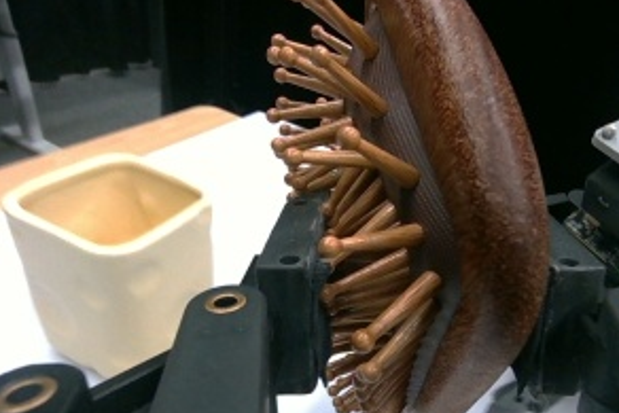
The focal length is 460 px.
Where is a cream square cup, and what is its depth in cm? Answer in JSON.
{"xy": [111, 221], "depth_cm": 29.1}
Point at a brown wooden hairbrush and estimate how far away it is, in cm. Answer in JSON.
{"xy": [418, 155], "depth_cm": 8.6}
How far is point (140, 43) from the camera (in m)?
2.25
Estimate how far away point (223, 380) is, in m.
0.06
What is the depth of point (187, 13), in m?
1.28
